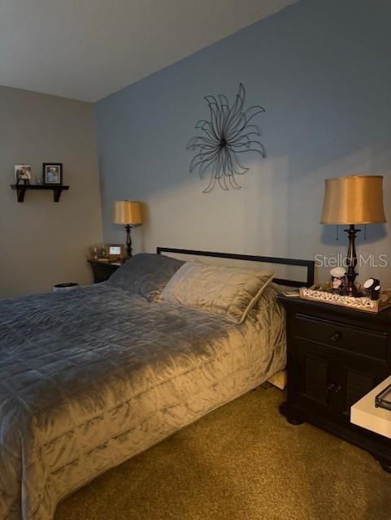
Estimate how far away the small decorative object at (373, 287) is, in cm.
179.5
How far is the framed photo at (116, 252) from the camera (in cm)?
405.9
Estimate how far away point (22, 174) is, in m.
3.676
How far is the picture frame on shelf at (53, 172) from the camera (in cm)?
387.9
